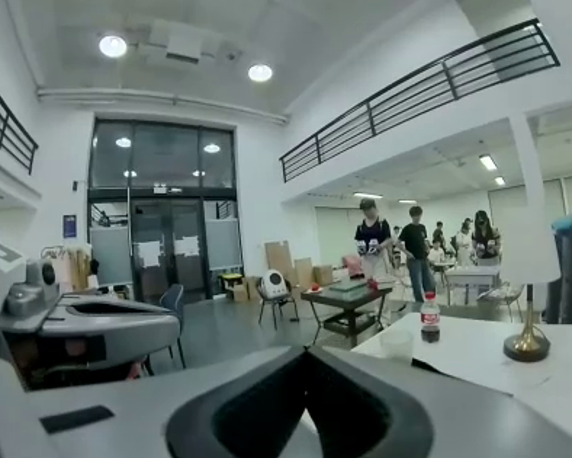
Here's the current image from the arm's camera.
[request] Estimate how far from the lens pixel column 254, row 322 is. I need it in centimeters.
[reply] That's 310.8 cm.
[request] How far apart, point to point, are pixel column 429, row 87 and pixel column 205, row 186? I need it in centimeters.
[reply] Close to 493.7 cm.
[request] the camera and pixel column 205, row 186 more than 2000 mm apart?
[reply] yes
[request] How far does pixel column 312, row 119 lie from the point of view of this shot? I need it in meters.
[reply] Roughly 4.966 m.
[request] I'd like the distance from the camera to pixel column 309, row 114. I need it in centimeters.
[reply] It's roughly 507.9 cm from the lens.
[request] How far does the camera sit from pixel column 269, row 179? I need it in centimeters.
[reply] 586.7 cm.
